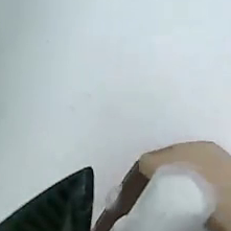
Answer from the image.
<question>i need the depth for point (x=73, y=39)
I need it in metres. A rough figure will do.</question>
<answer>about 0.23 m</answer>
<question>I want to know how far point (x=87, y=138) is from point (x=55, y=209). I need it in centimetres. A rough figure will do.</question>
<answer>about 11 cm</answer>
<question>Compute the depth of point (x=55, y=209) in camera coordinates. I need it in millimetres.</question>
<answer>about 118 mm</answer>
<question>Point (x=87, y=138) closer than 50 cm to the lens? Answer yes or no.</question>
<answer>yes</answer>
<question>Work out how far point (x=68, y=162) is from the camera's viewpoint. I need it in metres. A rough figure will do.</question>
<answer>about 0.24 m</answer>
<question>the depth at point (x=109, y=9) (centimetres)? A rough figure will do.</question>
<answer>about 21 cm</answer>
